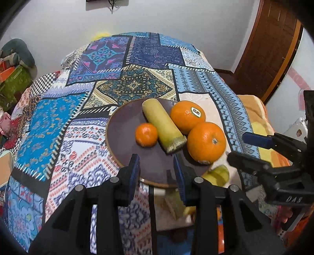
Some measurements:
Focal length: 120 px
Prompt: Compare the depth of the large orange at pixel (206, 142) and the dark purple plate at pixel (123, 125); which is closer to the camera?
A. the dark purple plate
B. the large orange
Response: B

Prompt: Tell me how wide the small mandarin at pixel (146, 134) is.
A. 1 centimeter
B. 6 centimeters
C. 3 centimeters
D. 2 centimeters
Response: C

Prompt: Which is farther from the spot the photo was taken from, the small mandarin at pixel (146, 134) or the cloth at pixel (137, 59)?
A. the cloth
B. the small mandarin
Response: A

